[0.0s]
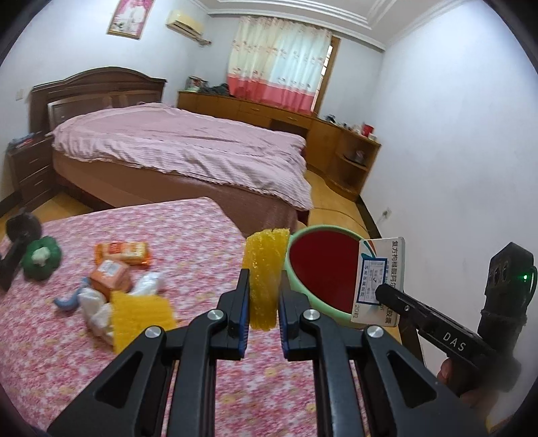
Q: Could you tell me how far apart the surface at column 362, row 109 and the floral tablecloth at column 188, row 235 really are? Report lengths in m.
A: The surface at column 362, row 109 and the floral tablecloth at column 188, row 235 are 3.43 m apart.
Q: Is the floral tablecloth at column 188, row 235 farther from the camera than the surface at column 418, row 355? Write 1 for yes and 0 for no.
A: 0
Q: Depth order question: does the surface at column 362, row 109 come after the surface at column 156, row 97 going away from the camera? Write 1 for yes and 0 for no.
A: 1
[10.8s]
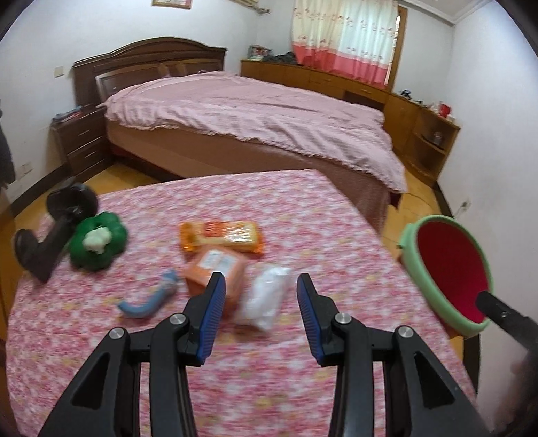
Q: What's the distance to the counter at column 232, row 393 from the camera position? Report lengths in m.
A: The estimated depth of the counter at column 232, row 393 from the camera is 0.13 m.
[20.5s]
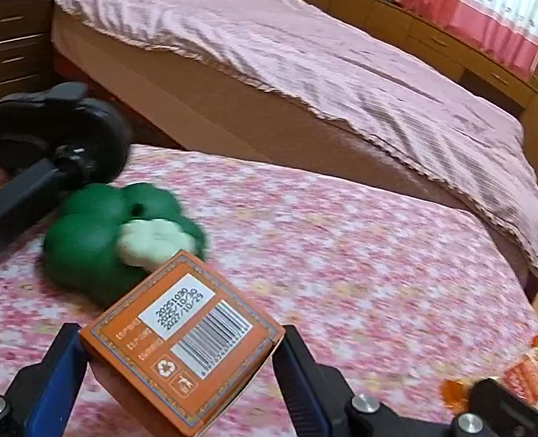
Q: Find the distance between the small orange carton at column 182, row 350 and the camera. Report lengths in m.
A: Seen from the camera, the small orange carton at column 182, row 350 lies at a depth of 0.09 m.
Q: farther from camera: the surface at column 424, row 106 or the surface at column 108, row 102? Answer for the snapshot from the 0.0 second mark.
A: When the surface at column 424, row 106 and the surface at column 108, row 102 are compared by camera distance, the farther is the surface at column 108, row 102.
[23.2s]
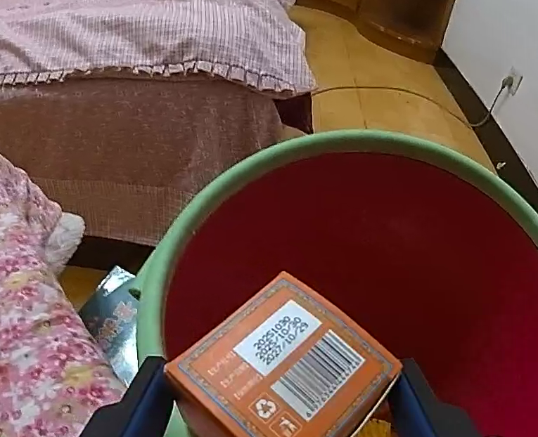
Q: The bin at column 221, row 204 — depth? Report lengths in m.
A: The range from the camera to the bin at column 221, row 204 is 0.23 m.
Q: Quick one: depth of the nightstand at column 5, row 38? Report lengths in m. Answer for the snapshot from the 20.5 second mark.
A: The camera depth at the nightstand at column 5, row 38 is 1.14 m.
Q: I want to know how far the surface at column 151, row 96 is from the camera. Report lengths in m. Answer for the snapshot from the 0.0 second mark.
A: The surface at column 151, row 96 appears at a camera distance of 2.13 m.
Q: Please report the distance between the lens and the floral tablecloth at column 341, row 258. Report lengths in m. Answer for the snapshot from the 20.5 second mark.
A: From the lens, the floral tablecloth at column 341, row 258 is about 0.28 m away.
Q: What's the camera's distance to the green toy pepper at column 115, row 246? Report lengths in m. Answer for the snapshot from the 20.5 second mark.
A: The range from the camera to the green toy pepper at column 115, row 246 is 0.18 m.
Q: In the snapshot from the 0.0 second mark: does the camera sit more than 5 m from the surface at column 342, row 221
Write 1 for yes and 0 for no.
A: 0
